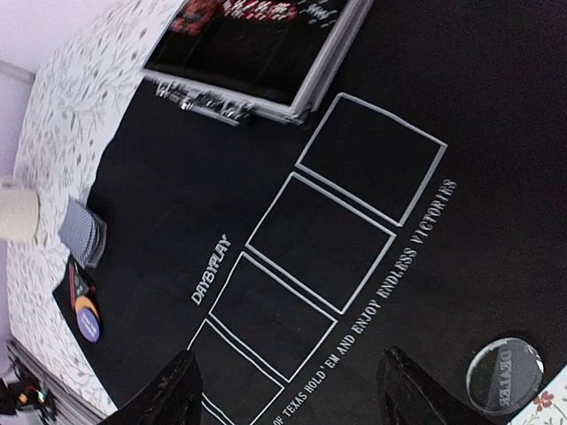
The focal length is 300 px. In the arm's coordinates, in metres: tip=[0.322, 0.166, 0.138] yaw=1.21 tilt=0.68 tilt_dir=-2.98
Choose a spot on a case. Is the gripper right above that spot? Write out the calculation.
Case: pixel (231, 66)
Going straight down, the gripper lands at: (355, 302)
Error right in the image ≈ -0.099 m
Error up in the image ≈ 0.213 m
Image right, in the arm's axes = (cos(yaw), sin(yaw)) = (cos(1.21), sin(1.21)) = (0.353, 0.936)
Image up, in the arm's axes = (-sin(yaw), cos(yaw)) = (-0.936, 0.353)
Move = error right × image right + error up × image up = -0.099 × (0.353, 0.936) + 0.213 × (-0.936, 0.353) = (-0.234, -0.017) m
Goal = tip + move = (0.322, 0.166) + (-0.234, -0.017) = (0.088, 0.149) m
Length of the move = √((-0.234)² + (-0.017)²) = 0.235 m
Lined up (within 0.02 m)? 0.235 ≥ 0.02, so no
